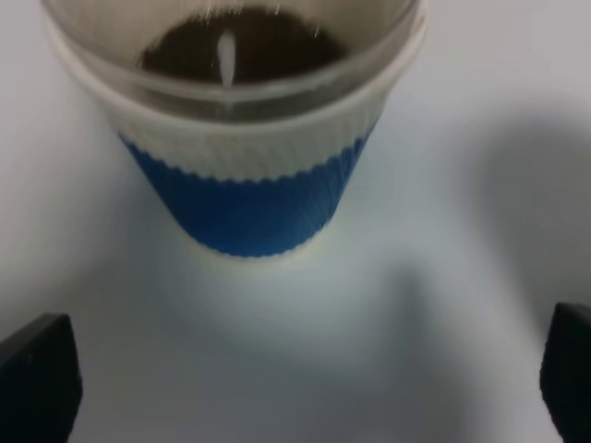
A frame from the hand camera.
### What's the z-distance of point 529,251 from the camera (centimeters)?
Around 18.5 centimetres

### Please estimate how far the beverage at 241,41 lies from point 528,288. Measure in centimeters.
Around 11.8 centimetres

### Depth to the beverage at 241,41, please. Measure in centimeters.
Around 16.2 centimetres

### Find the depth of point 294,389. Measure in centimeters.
Around 16.2 centimetres

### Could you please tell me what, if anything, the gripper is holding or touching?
Nothing at all

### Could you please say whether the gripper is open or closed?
The gripper is open, with its two dark fingertips spread wide apart.

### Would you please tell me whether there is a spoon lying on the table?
No, there isn't

